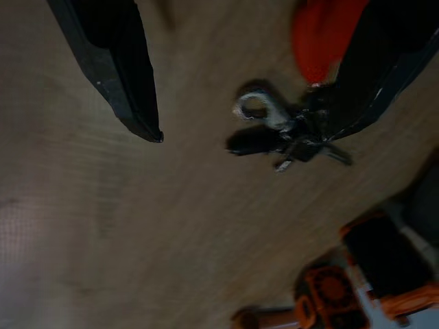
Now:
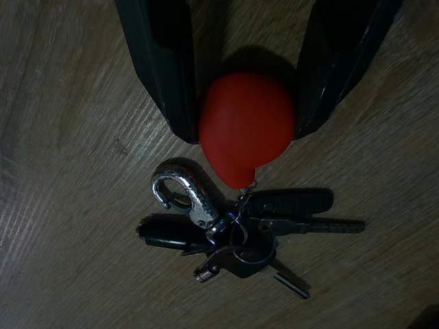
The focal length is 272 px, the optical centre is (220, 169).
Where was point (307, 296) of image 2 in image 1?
[350, 162]
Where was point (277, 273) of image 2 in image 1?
[330, 151]
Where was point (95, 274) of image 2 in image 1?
[188, 196]
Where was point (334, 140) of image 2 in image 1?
hidden
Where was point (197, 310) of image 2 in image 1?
[269, 200]
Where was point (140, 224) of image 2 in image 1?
[225, 143]
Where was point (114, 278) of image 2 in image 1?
[204, 195]
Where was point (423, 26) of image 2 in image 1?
out of view
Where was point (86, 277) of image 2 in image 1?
[181, 201]
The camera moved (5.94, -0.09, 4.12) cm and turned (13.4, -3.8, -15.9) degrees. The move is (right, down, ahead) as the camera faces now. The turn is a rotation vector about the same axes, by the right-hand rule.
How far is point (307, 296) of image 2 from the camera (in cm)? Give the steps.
Match in image 1: (350, 162)
Lens distortion: small
Corrected for the turn = (350, 162) rotated by (-13.4, 3.8, 15.9) degrees = (366, 268)
Disparity in x = 366 − 307 = 59 px
Pixels from centre = 366 − 220 = 146 px
Depth = (focal length × move right − pixels from centre × move ahead) / disparity = (272 × 5.94 − 146 × 4.12) / 59 = (1615.68 − 601.52) / 59 = 1014.16 / 59 = 17.2 cm
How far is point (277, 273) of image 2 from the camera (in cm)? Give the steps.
Match in image 1: (330, 151)
Lens distortion: small
Corrected for the turn = (330, 151) rotated by (-13.4, 3.8, 15.9) degrees = (346, 250)
Disparity in x = 346 − 277 = 69 px
Pixels from centre = 346 − 220 = 126 px
Depth = (focal length × move right − pixels from centre × move ahead) / disparity = (272 × 5.94 − 126 × 4.12) / 69 = (1615.68 − 519.12) / 69 = 1096.56 / 69 = 15.9 cm
